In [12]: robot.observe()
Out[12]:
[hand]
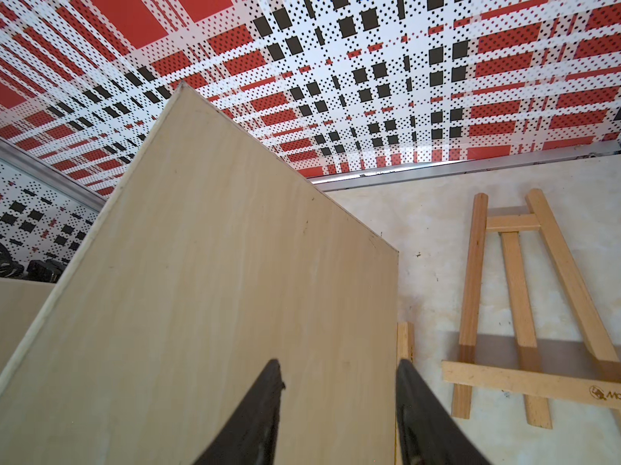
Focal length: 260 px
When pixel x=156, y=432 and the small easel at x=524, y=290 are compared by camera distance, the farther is the small easel at x=524, y=290.
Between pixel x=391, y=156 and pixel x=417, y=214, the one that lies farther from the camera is pixel x=391, y=156.
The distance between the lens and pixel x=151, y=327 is 6 in.
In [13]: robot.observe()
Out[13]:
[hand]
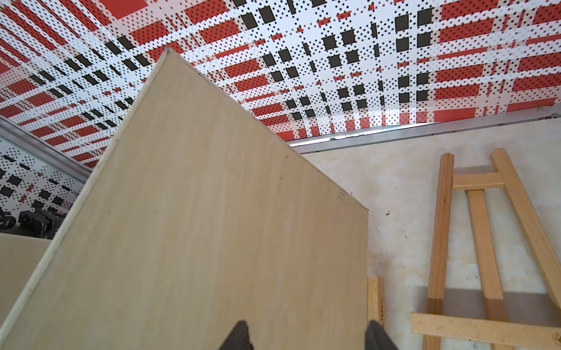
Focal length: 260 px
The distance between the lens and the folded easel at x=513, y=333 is 9 in.
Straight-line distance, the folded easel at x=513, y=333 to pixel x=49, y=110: 37 in.
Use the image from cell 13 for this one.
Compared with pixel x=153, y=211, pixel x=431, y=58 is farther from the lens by 9 in.
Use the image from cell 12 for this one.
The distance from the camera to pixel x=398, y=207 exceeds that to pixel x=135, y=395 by 12 in.
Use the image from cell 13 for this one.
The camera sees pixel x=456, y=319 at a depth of 10 in.
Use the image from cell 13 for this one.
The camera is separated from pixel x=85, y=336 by 5 in.
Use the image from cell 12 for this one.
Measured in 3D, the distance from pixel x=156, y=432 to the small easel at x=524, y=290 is 15 in.
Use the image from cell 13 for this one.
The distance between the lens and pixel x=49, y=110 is 26 in.
